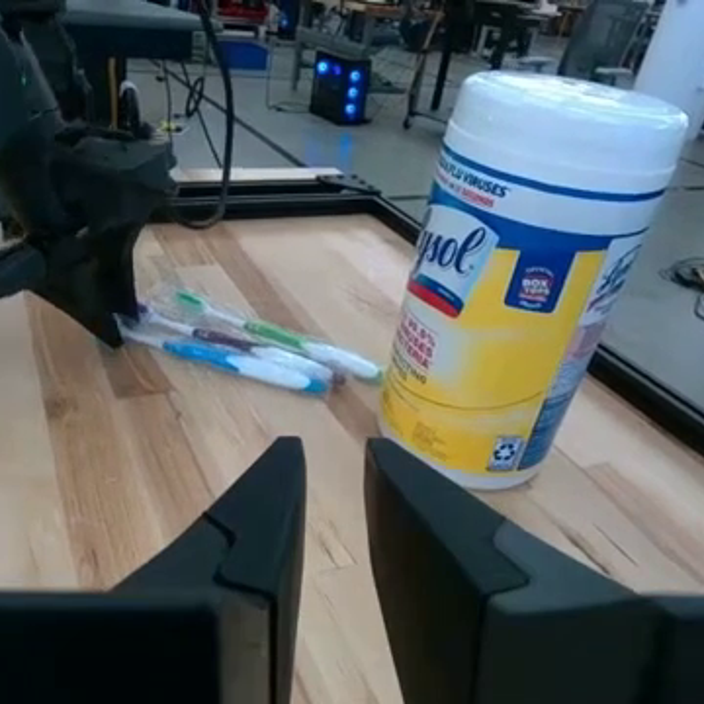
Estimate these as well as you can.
Gripper pointing at the white cap at [572, 128] with under 2 inches of offset from its axis? Answer: no
What advance is still needed to bring the fingertips level with the white cap at [572, 128]? (Unit: inches) Answer: 7.4 inches
